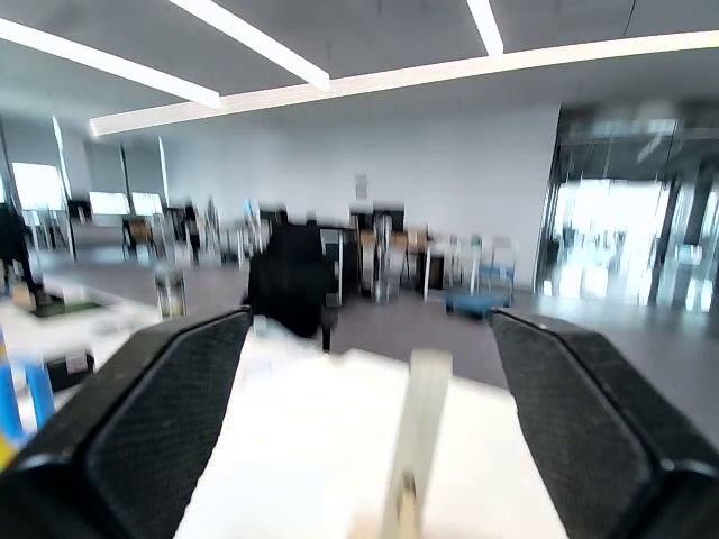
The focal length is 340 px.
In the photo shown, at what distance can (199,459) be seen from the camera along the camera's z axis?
0.070 m

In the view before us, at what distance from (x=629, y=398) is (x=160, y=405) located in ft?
0.254

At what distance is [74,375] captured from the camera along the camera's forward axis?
2.192 ft

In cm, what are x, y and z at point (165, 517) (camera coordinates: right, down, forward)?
(-3.5, 3.9, 5.9)

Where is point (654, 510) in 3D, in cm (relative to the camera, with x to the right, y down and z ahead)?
(4.0, 3.0, 4.6)

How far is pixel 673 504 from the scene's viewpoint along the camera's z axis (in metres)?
0.045

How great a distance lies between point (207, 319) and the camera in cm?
7.8

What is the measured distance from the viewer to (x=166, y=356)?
0.200 ft

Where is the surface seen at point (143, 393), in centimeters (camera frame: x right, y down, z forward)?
(-3.6, 1.6, 5.5)

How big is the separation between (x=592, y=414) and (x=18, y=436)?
1.914 feet

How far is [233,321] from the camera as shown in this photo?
88mm

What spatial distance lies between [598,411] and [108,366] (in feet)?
0.272

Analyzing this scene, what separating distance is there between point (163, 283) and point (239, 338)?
0.868 metres

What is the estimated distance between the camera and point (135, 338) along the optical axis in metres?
0.067

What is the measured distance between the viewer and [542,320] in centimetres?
7.8

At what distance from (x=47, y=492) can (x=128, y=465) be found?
1.1 centimetres

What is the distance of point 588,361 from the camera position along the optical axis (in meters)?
0.061
